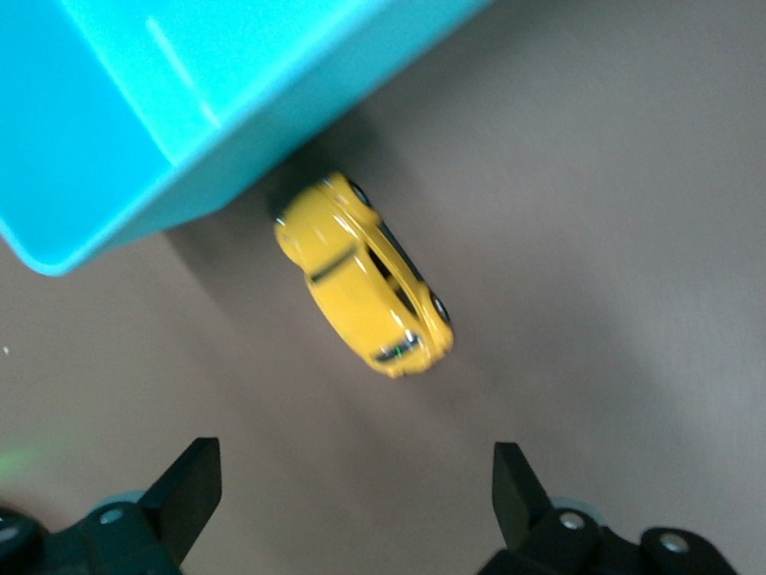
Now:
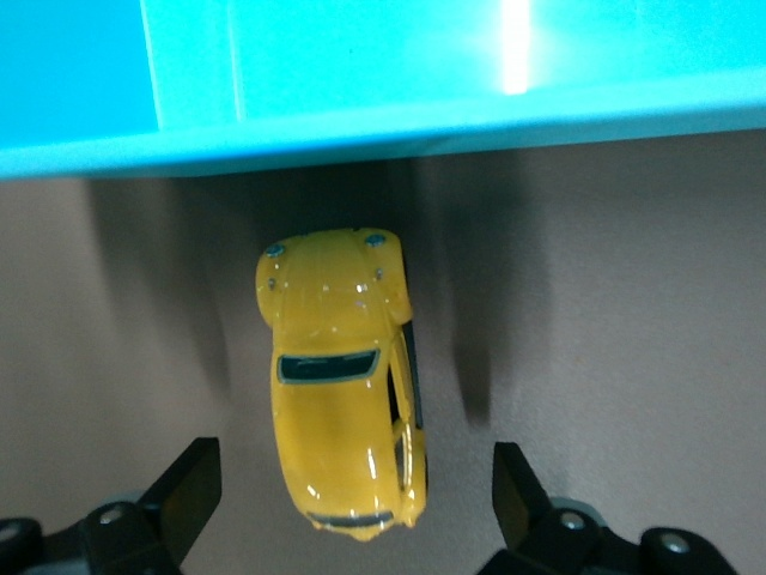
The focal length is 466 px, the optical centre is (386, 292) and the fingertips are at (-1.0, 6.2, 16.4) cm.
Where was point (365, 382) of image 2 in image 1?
[357, 262]
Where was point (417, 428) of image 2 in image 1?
[414, 282]
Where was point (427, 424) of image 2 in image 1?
[428, 279]
